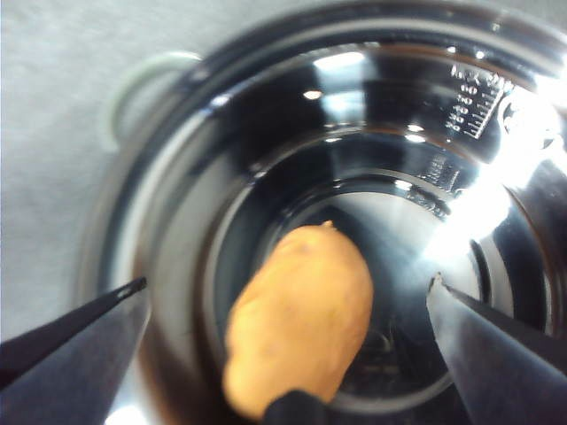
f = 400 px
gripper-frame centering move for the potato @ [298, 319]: 0.3 cm right, 3.2 cm down.
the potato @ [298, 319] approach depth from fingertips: 2.7 cm.
